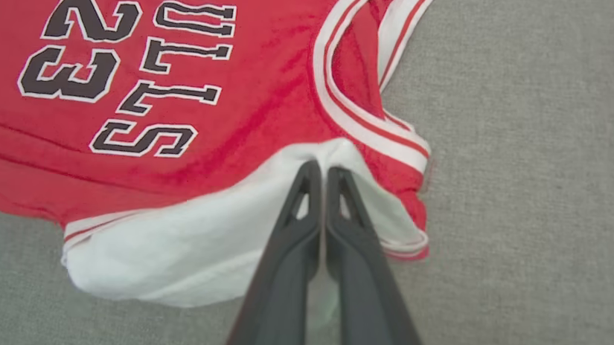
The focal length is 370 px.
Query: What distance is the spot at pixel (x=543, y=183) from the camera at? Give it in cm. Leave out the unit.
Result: 18.9
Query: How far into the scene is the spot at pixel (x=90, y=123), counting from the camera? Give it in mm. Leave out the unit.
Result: 241
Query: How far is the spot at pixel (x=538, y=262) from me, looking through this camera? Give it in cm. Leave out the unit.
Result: 17.9
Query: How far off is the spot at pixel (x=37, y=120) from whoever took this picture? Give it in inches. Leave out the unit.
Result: 9.8
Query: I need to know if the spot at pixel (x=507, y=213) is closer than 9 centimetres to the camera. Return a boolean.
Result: false
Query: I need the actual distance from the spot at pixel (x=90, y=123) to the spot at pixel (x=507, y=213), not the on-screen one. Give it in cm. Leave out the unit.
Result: 25.8
